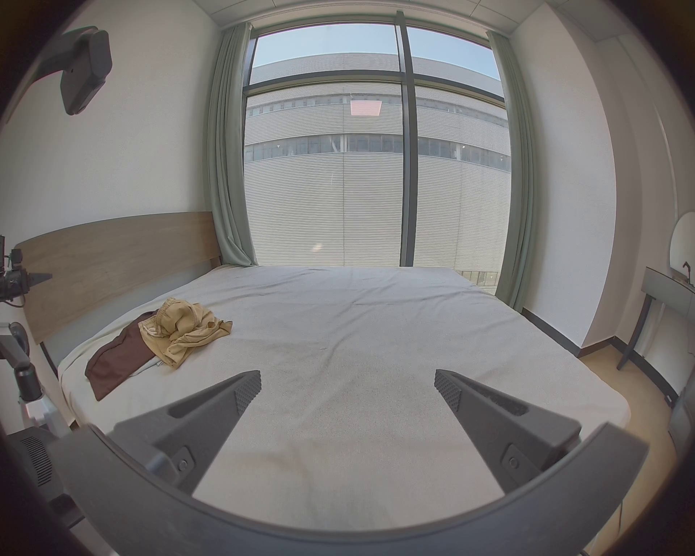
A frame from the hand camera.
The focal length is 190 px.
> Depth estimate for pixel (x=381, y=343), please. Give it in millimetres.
Estimated at 547 millimetres.
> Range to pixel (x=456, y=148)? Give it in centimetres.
The depth is 117.9 centimetres.
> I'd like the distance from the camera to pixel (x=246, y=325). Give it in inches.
It's about 24.8 inches away.
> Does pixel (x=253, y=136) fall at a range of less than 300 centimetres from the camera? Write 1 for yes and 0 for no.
1
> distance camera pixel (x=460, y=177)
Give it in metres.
Around 1.246 metres.
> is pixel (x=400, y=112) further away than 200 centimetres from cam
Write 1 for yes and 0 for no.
0
